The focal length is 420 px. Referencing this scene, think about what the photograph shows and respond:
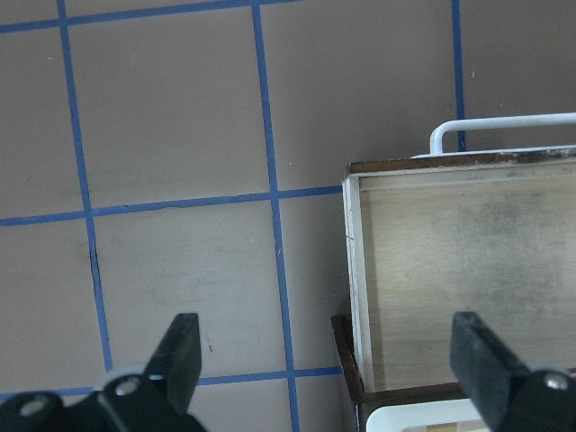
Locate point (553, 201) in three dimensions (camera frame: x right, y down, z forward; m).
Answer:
(0.254, -0.014, 0.412)

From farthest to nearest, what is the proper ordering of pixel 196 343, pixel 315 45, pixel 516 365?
pixel 315 45
pixel 196 343
pixel 516 365

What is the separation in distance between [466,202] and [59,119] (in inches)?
19.24

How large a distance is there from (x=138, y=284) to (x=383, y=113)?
0.380 m

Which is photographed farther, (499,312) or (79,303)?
(79,303)

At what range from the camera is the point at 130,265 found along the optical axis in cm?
54.0

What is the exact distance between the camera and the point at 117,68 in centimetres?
52.0

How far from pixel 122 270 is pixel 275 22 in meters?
0.366

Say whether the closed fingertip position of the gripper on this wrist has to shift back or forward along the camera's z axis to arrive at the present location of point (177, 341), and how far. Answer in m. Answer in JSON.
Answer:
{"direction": "back", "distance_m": 0.036}

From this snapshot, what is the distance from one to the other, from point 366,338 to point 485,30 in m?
0.399

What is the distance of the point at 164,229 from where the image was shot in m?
0.536

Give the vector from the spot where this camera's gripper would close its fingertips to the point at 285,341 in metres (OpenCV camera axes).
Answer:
(-0.024, 0.126, 0.387)

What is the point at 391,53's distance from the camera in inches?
20.27

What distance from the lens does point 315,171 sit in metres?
0.528

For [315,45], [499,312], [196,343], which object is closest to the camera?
[196,343]

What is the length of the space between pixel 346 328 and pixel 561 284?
0.228m

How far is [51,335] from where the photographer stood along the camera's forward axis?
0.549 metres

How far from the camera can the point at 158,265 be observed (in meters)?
0.540

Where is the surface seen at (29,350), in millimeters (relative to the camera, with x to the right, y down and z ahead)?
(-350, 178, 551)

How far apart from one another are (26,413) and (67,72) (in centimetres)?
53.4

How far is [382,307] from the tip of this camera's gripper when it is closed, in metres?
0.270

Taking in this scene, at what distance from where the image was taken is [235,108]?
522 mm

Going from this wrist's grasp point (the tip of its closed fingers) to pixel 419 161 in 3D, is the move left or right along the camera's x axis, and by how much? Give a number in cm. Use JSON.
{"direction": "right", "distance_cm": 9.2}

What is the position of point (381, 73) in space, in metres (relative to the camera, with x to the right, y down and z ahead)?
(0.106, -0.174, 0.517)

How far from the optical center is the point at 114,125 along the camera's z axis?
525 mm

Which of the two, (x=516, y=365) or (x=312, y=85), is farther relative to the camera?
(x=312, y=85)

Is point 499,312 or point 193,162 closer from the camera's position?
point 499,312
